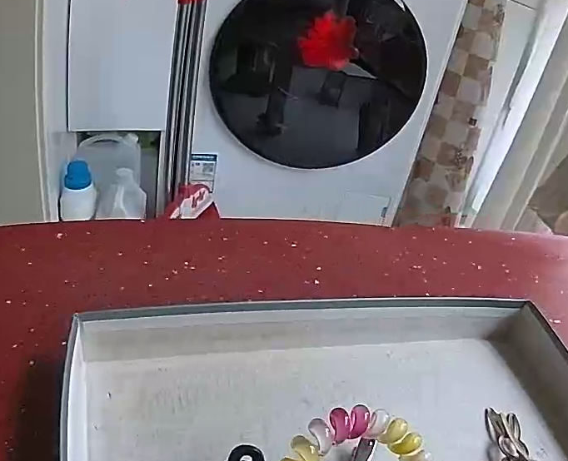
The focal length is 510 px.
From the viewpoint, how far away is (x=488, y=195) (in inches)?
51.21

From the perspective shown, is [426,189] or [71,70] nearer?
[71,70]

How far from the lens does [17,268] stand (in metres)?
0.321

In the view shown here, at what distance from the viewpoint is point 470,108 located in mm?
1307

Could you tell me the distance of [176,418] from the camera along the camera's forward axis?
0.238 metres

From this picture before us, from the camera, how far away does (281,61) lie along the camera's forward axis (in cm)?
110.4

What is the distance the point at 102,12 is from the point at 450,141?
0.924m

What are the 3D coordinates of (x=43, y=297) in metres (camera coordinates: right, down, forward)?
(-0.153, 0.036, 0.301)

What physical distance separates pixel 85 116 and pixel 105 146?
9.1cm

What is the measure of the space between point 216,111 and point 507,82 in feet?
2.785

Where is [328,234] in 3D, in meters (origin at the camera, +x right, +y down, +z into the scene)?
(0.035, 0.003, 0.413)

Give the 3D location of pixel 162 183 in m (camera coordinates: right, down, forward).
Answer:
(-0.271, -0.114, 1.147)

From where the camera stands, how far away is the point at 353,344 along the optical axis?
0.992 ft

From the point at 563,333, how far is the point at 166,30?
3.201ft

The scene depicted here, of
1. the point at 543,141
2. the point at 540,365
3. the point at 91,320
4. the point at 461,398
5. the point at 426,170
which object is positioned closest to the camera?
the point at 91,320

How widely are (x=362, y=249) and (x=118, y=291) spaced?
19.0 cm

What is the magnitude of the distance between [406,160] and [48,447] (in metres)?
1.220

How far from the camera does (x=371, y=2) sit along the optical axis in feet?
3.466

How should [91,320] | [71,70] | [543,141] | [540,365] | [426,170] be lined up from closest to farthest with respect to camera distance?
1. [91,320]
2. [540,365]
3. [71,70]
4. [543,141]
5. [426,170]

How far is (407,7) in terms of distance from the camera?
3.535ft

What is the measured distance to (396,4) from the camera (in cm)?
106.8

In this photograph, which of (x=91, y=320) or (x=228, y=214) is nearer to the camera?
(x=91, y=320)

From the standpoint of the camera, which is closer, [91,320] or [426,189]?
[91,320]
